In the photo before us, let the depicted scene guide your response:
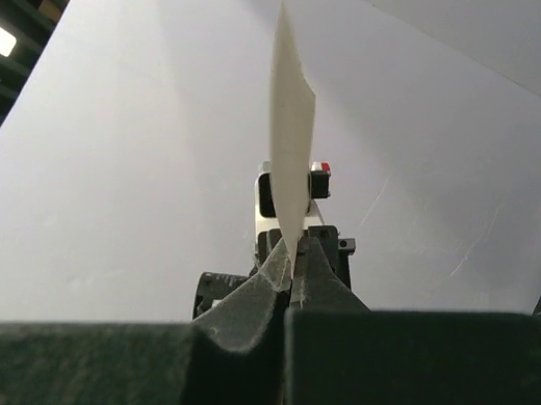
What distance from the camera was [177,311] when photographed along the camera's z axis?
30.89 inches

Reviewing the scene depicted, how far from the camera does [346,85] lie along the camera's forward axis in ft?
2.555

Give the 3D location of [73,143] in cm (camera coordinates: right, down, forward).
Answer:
(-32.4, -9.8, 78.5)

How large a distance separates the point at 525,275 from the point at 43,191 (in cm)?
84.9

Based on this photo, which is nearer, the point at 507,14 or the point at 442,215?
the point at 507,14

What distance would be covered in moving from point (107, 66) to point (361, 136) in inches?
17.52

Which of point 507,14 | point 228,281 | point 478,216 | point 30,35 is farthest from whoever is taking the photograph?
point 30,35

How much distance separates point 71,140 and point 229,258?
1.072 ft

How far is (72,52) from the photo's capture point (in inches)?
30.84

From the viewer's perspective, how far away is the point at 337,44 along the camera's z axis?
779mm

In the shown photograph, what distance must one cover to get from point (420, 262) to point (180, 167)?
17.65 inches

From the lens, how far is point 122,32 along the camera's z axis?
782 millimetres

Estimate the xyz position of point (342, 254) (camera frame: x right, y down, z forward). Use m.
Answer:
(0.057, 0.041, 0.350)

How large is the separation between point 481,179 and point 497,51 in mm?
222

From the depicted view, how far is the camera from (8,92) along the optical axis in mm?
3020

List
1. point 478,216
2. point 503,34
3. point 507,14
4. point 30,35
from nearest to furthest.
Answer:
point 507,14 → point 503,34 → point 478,216 → point 30,35

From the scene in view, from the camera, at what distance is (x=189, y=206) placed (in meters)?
0.783

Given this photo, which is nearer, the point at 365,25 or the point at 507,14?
the point at 507,14

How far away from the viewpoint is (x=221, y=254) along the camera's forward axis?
2.569 feet

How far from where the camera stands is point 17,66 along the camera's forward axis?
9.933 ft

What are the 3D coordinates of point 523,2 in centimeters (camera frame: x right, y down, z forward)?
(35.1, -27.8, 58.1)

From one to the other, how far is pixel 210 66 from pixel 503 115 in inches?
20.84

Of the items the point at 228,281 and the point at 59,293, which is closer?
the point at 228,281
